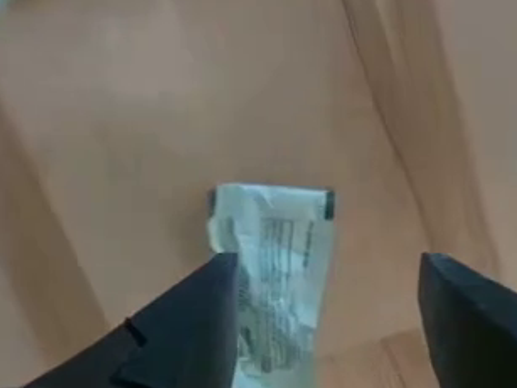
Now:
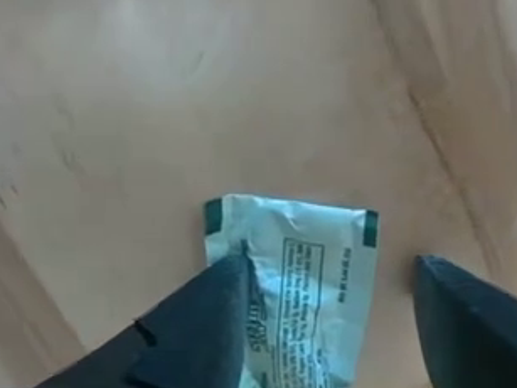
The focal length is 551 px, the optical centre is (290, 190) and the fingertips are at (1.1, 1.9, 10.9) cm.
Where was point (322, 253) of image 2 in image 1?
[291, 227]
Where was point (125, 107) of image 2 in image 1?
[158, 97]
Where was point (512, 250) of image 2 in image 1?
[451, 231]
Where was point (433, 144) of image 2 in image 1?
[390, 139]
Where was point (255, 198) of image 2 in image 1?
[241, 185]
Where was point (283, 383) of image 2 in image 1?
[264, 335]
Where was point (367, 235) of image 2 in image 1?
[327, 210]
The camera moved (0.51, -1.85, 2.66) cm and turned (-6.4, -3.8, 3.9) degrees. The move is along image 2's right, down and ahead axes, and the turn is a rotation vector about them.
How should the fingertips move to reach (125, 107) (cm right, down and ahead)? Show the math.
Match in image 1: (158, 97)
Lens distortion: small
Without the rotation = (158, 97) rotated by (6.4, 3.8, -3.9) degrees = (185, 42)
Parallax in y = 42 - 107 = -65 px
Pixels from centre = 42 - 190 = -148 px
Depth = (focal length × move down - pixels from centre × move ahead) / parallax = (551 × (-1.85) - (-148) × 2.66) / (-65) = (-1019.35 - (-393.68)) / (-65) = -625.67 / (-65) = 9.6 cm
Right of the camera = (x - centre x) × depth / focal length = (125 - 290) × 9.6 / 551 = -2.9 cm
Down from the camera = (y - centre y) × depth / focal length = (107 - 190) × 9.6 / 551 = -1.4 cm
Offset = (right, down, depth) - fingertips = (-2.9, -1.4, 9.6) - (1.1, 1.9, 10.9) = (-4.0, -3.3, -1.3) cm
Is that point where the fingertips would close? no
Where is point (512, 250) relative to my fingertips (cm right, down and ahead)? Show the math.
Match in image 1: (451, 231)
Lens distortion: small
Without the rotation = (451, 231) rotated by (6.4, 3.8, -3.9) degrees = (492, 157)
Parallax in y = 157 - 250 = -93 px
Pixels from centre = 157 - 190 = -33 px
Depth = (focal length × move down - pixels from centre × move ahead) / parallax = (551 × (-1.85) - (-33) × 2.66) / (-93) = (-1019.35 - (-87.78)) / (-93) = -931.57 / (-93) = 10.0 cm
Right of the camera = (x - centre x) × depth / focal length = (512 - 290) × 10.0 / 551 = 4.0 cm
Down from the camera = (y - centre y) × depth / focal length = (250 - 190) × 10.0 / 551 = 1.1 cm
Offset = (right, down, depth) - fingertips = (4.0, 1.1, 10.0) - (1.1, 1.9, 10.9) = (2.9, -0.8, -0.9) cm
Is that point where the fingertips would close? maybe
